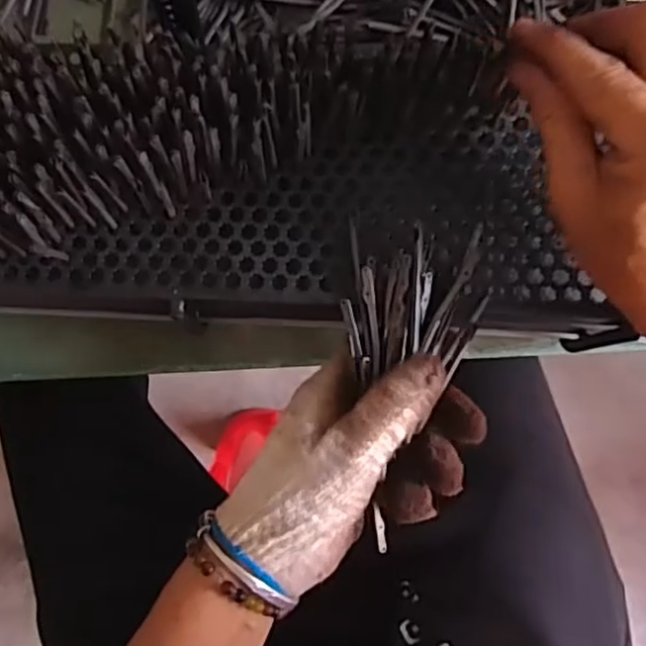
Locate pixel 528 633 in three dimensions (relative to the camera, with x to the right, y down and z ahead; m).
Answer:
(0.121, 0.192, 0.419)

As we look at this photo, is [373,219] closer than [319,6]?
Yes

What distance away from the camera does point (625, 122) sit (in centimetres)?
25.1

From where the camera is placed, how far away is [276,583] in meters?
0.282

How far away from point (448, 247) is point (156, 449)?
0.927 feet

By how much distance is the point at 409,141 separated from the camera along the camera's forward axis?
0.343m

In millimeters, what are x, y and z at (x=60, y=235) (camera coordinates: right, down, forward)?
(-140, -46, 323)

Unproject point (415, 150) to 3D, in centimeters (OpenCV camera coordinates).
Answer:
(4.3, -8.8, 34.3)

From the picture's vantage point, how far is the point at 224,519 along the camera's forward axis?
28.4 cm

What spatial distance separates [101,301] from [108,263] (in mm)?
20

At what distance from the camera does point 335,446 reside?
11.06 inches

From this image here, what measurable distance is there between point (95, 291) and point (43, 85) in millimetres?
103

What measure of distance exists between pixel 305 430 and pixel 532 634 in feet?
0.771

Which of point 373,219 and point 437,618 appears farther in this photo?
point 437,618

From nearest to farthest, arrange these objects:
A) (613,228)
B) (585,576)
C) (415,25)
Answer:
(613,228), (415,25), (585,576)

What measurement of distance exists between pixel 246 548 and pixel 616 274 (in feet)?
0.619

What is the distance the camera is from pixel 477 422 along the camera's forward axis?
0.319m

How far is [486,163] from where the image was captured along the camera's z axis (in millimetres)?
346

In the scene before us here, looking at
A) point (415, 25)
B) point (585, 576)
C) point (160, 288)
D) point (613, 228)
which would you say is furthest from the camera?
point (585, 576)

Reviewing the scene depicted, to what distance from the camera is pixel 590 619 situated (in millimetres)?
439

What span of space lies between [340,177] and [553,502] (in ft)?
0.902

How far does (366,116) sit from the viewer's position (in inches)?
13.30

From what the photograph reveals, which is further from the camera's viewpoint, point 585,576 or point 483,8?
point 585,576
